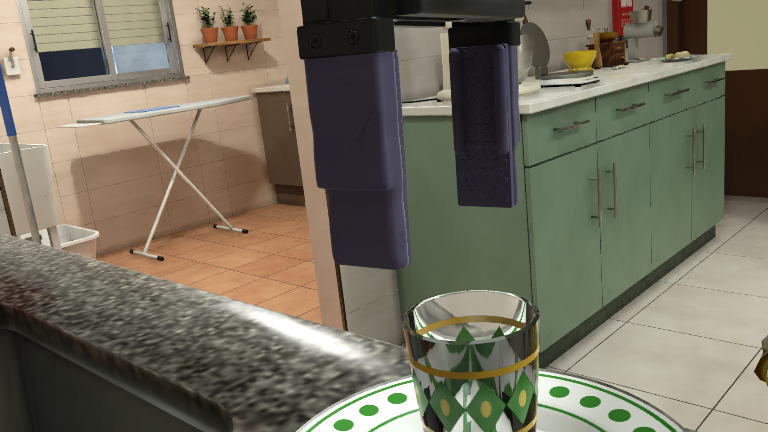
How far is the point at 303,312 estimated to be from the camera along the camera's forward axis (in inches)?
121.86

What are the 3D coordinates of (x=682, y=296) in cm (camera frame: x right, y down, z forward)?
(120.4, 32.5, 281.1)

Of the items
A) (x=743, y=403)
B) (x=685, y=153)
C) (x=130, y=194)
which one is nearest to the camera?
(x=743, y=403)

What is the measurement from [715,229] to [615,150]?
4.339ft

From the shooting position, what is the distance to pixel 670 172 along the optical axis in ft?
9.50

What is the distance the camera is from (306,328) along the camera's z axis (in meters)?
0.55

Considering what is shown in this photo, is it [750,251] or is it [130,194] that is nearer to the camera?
[750,251]

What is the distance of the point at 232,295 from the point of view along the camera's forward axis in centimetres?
342.6

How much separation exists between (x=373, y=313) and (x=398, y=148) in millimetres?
2325

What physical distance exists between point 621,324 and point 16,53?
358.3 cm

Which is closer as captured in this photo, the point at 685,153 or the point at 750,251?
the point at 685,153

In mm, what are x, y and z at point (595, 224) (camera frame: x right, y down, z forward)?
(740, 30, 2438)

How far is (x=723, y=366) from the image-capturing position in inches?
87.67

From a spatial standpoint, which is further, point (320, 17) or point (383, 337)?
point (383, 337)

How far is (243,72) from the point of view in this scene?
516.0cm

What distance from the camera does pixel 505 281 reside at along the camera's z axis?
88.87 inches

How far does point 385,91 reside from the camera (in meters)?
0.23

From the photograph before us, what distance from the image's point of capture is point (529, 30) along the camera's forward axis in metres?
2.90

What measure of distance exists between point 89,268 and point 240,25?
4.62 m

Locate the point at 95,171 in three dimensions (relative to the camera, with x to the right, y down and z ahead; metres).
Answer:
(-1.827, -0.282, 4.414)

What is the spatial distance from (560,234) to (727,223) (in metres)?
1.90

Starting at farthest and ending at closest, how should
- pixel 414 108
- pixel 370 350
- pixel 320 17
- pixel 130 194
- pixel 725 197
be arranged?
pixel 130 194, pixel 725 197, pixel 414 108, pixel 370 350, pixel 320 17

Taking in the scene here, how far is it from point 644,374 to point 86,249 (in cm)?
295.2
